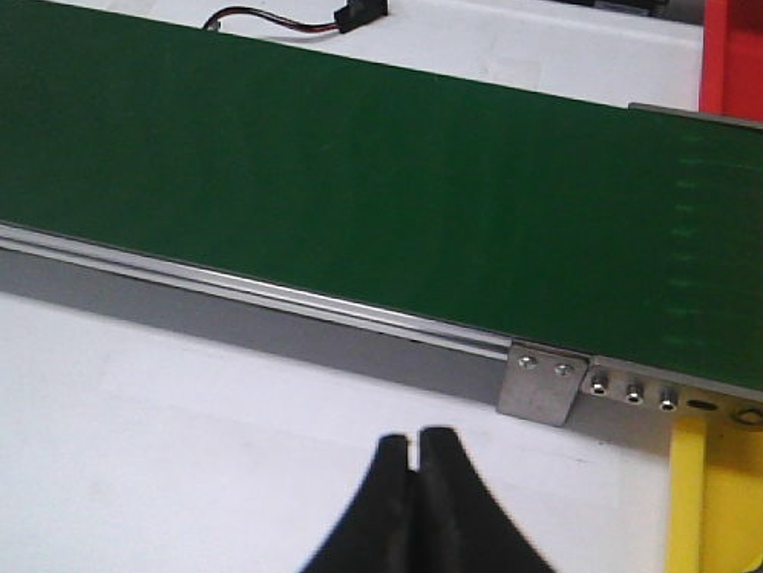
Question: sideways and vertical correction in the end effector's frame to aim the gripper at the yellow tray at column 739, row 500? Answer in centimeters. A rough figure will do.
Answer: Move the gripper 15cm to the right and 14cm down.

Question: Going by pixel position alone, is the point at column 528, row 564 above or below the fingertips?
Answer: In the 2D image, the point at column 528, row 564 is below the fingertips.

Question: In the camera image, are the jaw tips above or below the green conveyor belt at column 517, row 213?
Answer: The jaw tips appear below the green conveyor belt at column 517, row 213 in the camera image.

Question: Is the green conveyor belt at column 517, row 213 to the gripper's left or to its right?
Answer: Confirmed: right.

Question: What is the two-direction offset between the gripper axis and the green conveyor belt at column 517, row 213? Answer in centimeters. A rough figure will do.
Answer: It's 4cm to the right and 2cm down.

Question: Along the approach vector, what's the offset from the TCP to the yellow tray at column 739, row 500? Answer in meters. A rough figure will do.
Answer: 0.20m along the approach axis.

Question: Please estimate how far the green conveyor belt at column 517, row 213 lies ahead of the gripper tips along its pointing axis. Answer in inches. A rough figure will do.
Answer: It's 10in.

